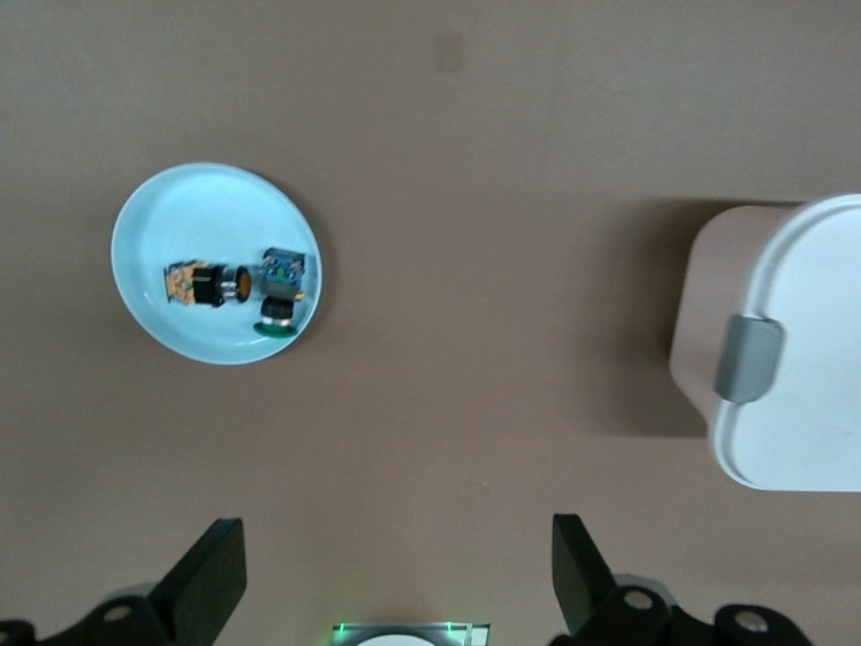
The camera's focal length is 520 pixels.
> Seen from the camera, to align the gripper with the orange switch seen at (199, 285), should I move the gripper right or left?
left
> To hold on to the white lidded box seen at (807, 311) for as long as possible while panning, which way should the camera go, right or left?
right
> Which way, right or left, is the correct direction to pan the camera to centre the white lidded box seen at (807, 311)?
right
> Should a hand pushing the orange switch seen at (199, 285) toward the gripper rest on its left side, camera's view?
yes
